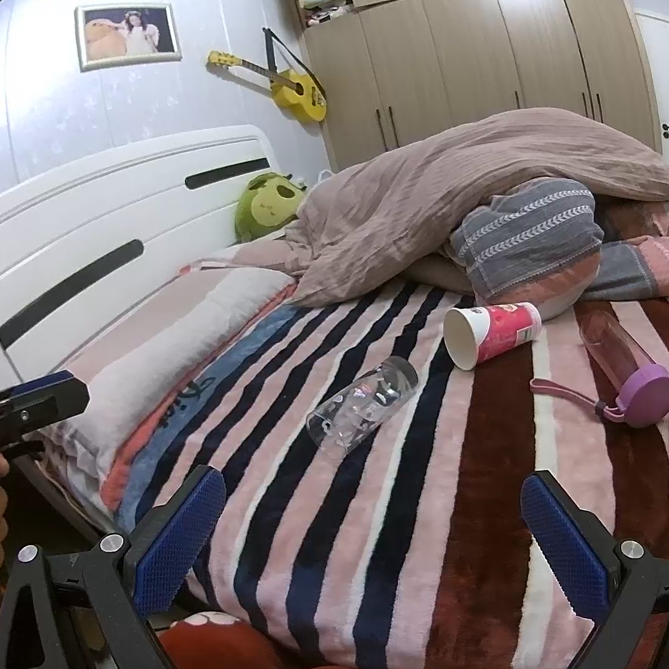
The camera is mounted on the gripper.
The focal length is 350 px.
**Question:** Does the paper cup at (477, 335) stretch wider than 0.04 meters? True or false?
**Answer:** true

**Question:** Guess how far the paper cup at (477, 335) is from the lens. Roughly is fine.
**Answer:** Roughly 41 centimeters from the viewpoint.

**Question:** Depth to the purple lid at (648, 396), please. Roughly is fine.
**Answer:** About 27 centimeters from the camera.

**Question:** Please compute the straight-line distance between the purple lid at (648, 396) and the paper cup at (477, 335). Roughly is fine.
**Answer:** It's about 22 centimeters.

